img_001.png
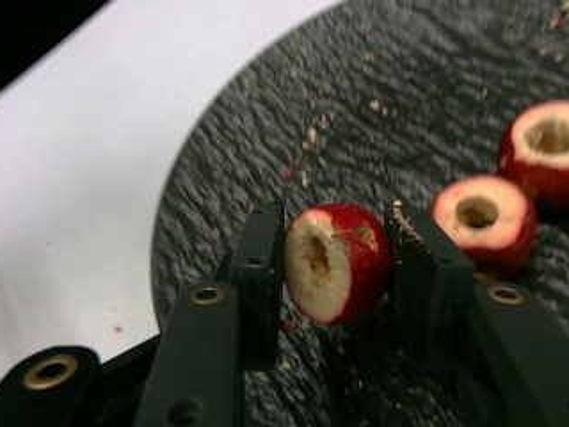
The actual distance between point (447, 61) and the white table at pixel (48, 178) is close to 26 cm.
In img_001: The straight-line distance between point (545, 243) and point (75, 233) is 23 cm.
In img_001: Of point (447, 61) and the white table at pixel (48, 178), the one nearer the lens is point (447, 61).
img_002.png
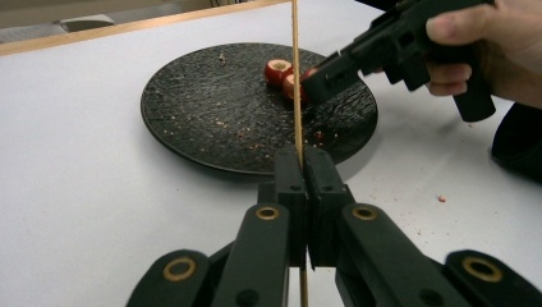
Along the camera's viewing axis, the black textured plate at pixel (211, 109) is 25 cm out.
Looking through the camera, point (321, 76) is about 21 cm away.
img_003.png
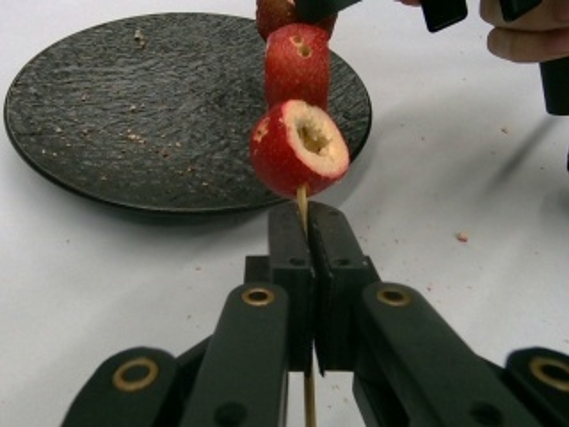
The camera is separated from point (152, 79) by 25 cm.
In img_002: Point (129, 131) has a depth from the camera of 24 cm.
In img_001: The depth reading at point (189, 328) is 6 cm.
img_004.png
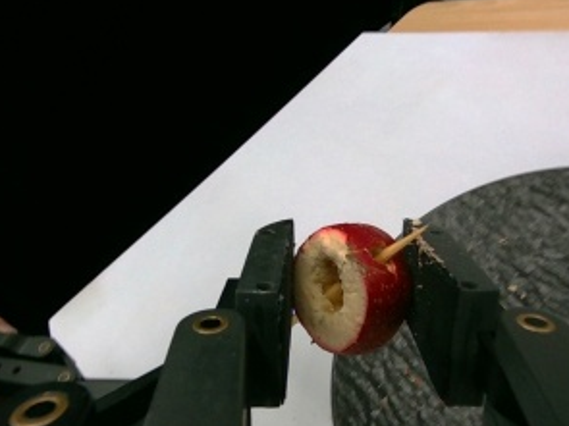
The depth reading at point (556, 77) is 29 cm.
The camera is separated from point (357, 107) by 43 cm.
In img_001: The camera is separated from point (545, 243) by 11 cm.
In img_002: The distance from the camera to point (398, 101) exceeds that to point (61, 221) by 13 cm.
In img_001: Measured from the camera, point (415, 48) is 16 cm away.
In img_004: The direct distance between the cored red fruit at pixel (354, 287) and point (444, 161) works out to 25 cm.
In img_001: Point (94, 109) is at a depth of 30 cm.
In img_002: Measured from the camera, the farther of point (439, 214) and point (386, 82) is point (386, 82).
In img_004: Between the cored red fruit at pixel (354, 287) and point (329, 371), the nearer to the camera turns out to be the cored red fruit at pixel (354, 287).
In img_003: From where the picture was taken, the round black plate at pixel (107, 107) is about 22 cm away.
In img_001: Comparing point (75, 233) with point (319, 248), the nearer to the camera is point (319, 248).
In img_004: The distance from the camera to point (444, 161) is 30 cm.
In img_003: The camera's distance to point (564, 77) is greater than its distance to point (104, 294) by 4 cm.
